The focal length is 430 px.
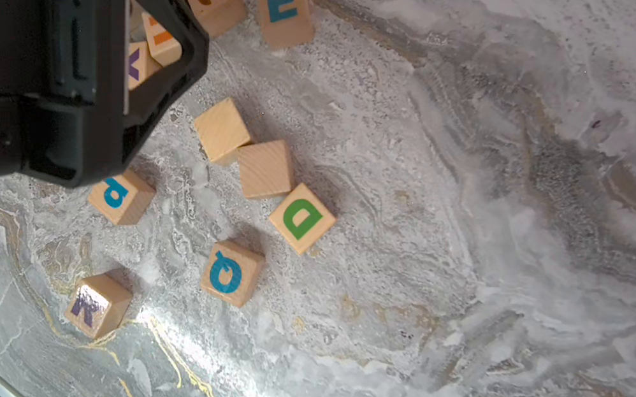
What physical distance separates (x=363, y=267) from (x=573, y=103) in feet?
0.471

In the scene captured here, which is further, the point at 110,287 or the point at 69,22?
the point at 110,287

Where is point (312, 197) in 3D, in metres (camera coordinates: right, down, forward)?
(-0.006, 0.000, 0.259)

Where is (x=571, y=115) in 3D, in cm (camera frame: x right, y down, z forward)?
(13.6, -4.3, 28.5)

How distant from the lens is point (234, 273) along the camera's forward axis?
25.9cm

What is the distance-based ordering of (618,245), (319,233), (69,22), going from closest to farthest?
(69,22) → (319,233) → (618,245)

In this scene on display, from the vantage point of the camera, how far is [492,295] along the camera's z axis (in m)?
0.283

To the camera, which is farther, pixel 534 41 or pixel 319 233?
pixel 534 41

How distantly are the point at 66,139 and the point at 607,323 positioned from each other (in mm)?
293

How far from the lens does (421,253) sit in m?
0.285

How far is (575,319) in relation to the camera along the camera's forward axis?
11.04 inches

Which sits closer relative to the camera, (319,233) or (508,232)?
(319,233)

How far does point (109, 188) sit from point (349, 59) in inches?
6.93

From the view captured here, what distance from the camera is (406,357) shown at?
11.12 inches

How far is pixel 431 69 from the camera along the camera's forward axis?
0.290 m

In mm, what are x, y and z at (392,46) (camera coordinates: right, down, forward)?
(42, -88, 291)

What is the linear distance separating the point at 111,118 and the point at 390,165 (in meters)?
0.209

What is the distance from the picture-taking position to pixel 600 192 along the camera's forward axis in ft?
0.929

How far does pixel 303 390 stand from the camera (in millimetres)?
284

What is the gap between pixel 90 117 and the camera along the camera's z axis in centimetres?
9.5

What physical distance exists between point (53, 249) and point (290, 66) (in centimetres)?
21.9

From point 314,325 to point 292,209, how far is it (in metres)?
0.076

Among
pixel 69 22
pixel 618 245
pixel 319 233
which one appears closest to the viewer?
pixel 69 22
